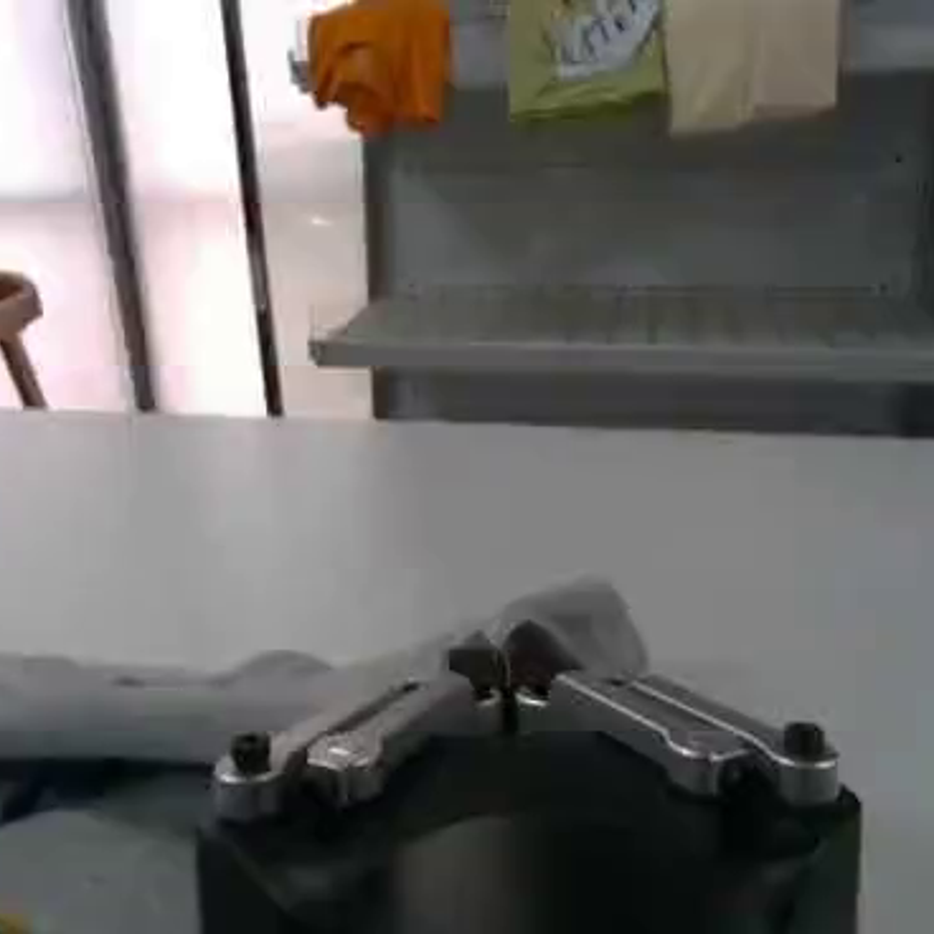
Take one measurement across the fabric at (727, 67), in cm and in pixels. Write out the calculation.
True size: about 19.2 cm
Opposite edges: (668, 67), (838, 67)
Apparent size = 838 - 668 = 170 px
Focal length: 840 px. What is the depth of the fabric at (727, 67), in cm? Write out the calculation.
Depth = focal length * true size / apparent size = 840 * 19.2 / 170 = 94.9 cm
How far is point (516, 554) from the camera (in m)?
0.434
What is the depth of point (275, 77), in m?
1.659
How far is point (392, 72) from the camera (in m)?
1.043
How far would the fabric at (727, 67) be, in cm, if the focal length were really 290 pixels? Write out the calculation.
Depth = focal length * true size / apparent size = 290 * 19.2 / 170 = 32.8 cm
